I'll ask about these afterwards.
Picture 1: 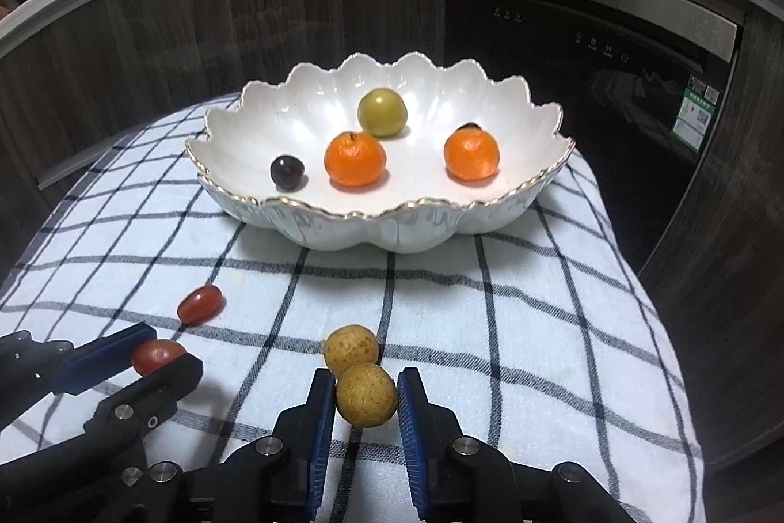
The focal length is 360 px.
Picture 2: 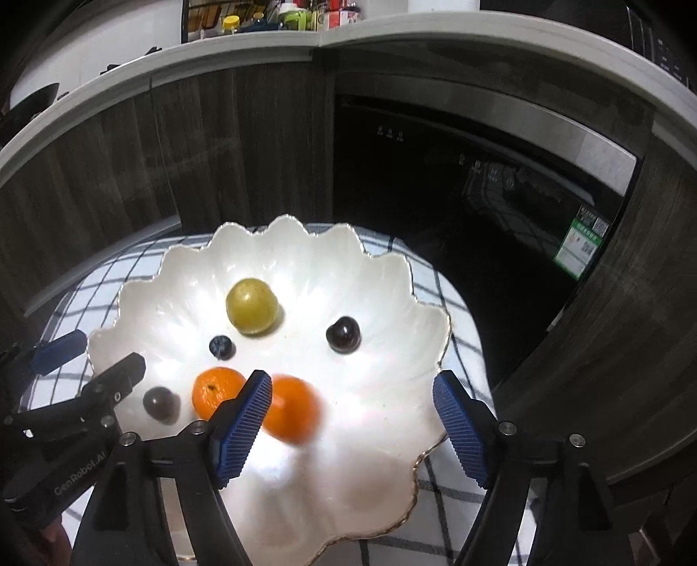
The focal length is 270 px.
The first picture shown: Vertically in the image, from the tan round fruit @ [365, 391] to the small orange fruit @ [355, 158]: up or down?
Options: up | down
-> up
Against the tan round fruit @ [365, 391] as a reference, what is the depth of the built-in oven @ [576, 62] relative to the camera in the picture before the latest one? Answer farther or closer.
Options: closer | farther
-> farther
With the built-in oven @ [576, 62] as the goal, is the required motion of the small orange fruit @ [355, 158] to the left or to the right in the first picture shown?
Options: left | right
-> right
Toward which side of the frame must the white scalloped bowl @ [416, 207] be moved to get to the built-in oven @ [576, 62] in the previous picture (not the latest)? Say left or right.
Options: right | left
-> right
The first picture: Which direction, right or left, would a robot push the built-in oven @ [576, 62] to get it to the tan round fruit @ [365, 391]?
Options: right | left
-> left
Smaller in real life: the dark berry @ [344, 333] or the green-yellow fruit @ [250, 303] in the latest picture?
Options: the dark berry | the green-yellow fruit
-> the dark berry
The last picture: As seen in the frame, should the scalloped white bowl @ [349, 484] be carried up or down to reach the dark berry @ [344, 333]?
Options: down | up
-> up
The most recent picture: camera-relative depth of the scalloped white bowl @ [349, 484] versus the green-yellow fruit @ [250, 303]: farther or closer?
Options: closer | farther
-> closer
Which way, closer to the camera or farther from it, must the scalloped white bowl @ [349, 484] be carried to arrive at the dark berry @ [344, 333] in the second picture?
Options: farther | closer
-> farther
